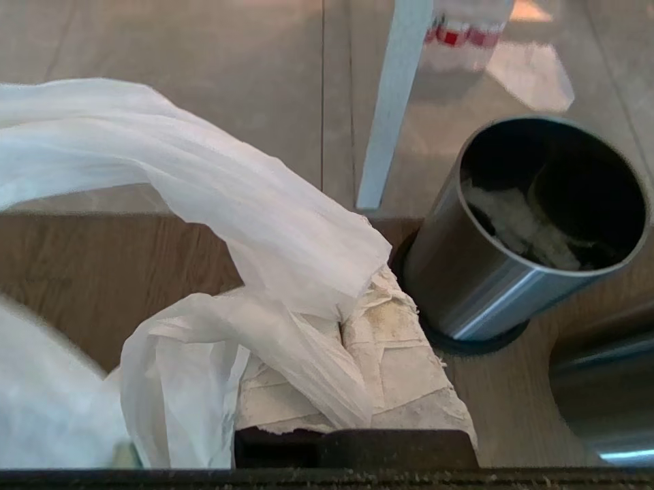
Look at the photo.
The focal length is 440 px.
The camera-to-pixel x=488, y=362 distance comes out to 70 cm.
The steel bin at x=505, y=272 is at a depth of 48 cm.
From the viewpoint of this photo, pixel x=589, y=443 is 66 cm away.
